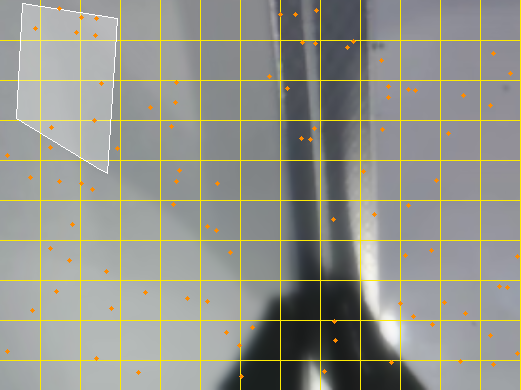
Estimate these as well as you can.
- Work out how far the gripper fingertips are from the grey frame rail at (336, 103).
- About 5.3 cm straight-line.
